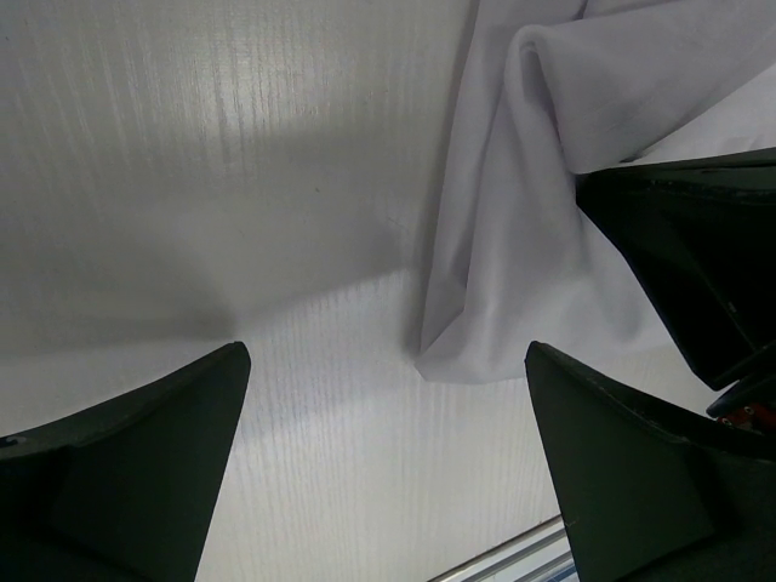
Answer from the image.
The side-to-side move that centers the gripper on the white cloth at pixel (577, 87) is 0.064 m right.
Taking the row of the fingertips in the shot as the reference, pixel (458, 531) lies below it.
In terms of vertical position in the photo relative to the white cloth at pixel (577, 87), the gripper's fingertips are further down.
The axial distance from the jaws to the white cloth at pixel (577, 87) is 0.067 m.
